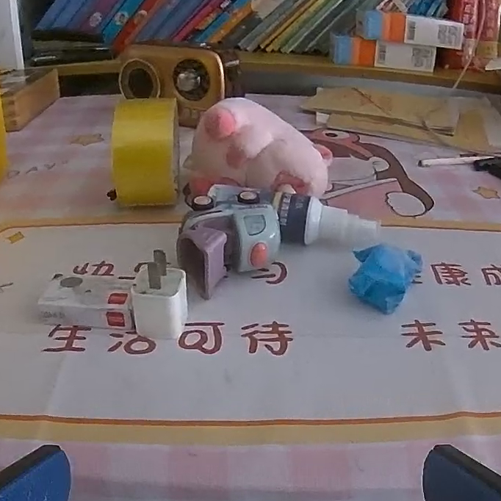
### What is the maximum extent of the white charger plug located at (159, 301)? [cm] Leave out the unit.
4.9

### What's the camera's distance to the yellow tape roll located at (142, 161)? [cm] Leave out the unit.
36.2

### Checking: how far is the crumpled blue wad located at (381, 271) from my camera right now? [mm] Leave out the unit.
305

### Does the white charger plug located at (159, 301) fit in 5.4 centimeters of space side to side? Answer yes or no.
Yes

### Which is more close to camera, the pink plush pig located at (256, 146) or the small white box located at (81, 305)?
small white box

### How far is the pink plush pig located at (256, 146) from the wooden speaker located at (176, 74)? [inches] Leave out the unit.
8.6

